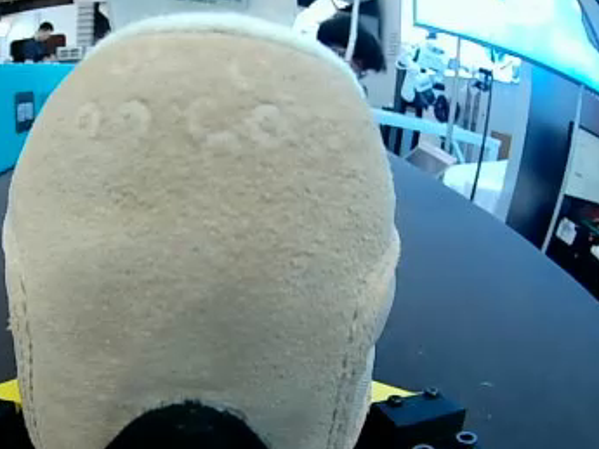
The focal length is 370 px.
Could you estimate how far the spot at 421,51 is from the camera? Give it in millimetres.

2553

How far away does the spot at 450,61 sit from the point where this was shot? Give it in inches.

102.7

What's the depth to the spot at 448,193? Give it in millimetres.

533

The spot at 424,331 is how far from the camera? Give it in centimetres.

19.7

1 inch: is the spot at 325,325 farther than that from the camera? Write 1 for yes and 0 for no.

1

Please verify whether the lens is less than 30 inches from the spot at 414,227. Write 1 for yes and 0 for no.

1

